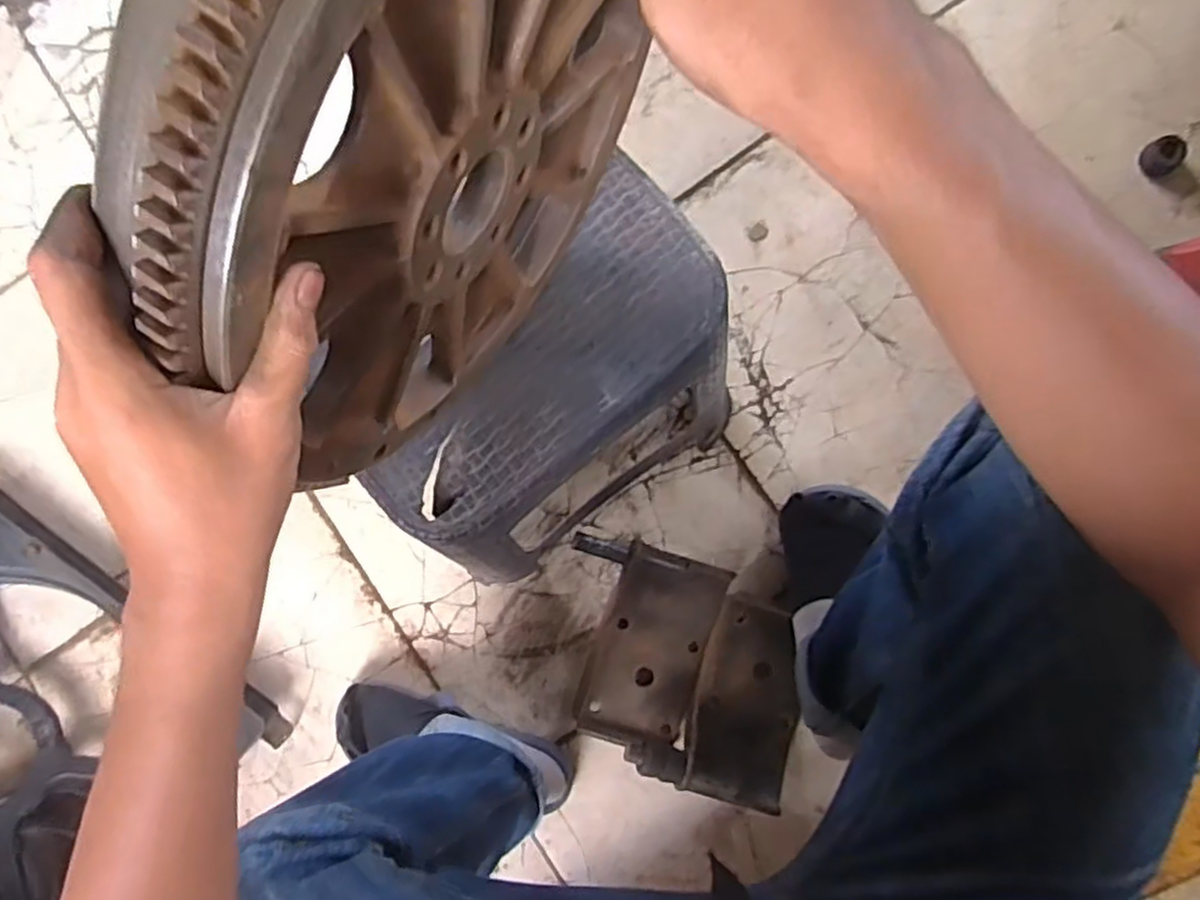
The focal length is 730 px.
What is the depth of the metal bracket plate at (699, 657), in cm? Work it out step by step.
Endpoints: (577, 533), (778, 813)
Real span ≈ 35.0 cm
Apparent span = sqrt((778 - 577)^2 + (813 - 533)^2) = 345 px
Depth = focal length * real span / apparent span = 730 * 35.0 / 345 = 74.1 cm
